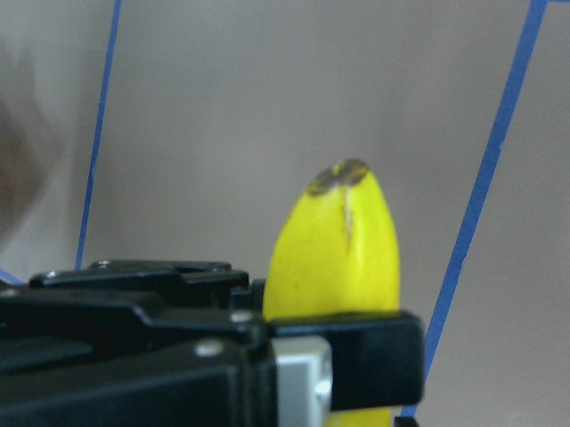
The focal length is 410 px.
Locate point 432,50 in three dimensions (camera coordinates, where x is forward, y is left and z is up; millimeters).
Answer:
(304, -109, 120)

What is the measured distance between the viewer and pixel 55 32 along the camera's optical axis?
49.4cm

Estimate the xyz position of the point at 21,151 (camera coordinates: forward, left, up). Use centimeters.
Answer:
(53.6, 34.5, 7.9)

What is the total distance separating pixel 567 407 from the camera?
277 mm

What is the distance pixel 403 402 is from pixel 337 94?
0.943ft

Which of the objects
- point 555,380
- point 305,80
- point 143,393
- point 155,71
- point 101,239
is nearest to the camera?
point 143,393

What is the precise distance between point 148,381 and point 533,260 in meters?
0.284

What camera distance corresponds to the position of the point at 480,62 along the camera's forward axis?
11.42 inches

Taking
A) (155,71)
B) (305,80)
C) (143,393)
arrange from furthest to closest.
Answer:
(155,71)
(305,80)
(143,393)

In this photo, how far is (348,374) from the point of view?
87 mm

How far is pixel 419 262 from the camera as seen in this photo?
31.6 cm

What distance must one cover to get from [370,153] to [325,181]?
0.214m

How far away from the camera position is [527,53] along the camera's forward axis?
0.277m

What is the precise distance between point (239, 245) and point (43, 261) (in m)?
0.302

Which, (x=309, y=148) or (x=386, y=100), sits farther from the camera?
(x=309, y=148)

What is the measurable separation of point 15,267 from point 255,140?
40.9cm

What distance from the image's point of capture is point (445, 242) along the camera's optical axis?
1.006ft

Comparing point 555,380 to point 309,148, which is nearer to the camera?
point 555,380

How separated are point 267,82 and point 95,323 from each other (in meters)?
0.306

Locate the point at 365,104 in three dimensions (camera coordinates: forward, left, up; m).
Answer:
(0.329, -0.064, 0.086)

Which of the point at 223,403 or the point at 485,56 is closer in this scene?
the point at 223,403

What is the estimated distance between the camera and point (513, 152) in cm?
28.4

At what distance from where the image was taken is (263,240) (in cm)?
37.8
